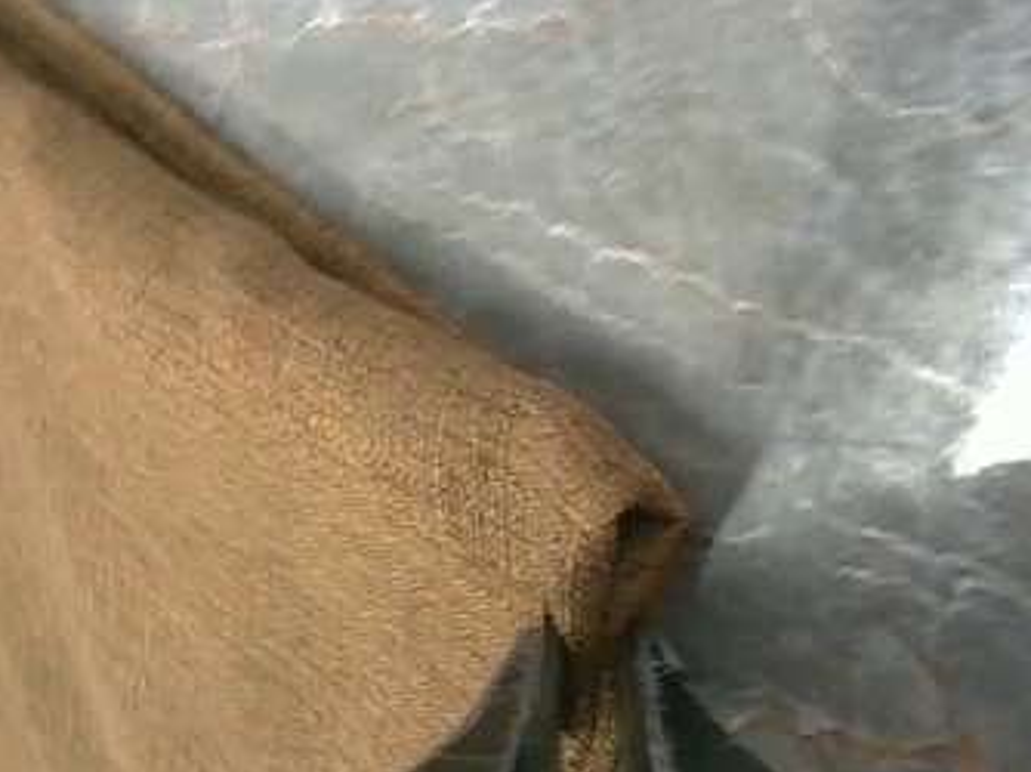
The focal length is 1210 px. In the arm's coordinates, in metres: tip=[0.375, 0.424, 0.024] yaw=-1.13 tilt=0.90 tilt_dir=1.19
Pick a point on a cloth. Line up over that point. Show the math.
Cloth: at (226, 517)
Where the gripper would land: (593, 659)
Error right in the picture ≈ -0.085 m
Error up in the picture ≈ 0.002 m
Picture right, in the arm's axes = (cos(yaw), sin(yaw)) = (cos(-1.13), sin(-1.13)) = (0.427, -0.904)
Picture up, in the arm's axes = (-sin(yaw), cos(yaw)) = (0.904, 0.427)
Move = error right · picture right + error up · picture up = -0.085 · (0.427, -0.904) + 0.002 · (0.904, 0.427) = (-0.034, 0.078) m
Goal = tip + move = (0.375, 0.424) + (-0.034, 0.078) = (0.341, 0.502) m
Distance to move = √((-0.034)² + 0.078²) = 0.085 m
Lined up before moving (within 0.02 m)? 0.085 ≥ 0.02, so no
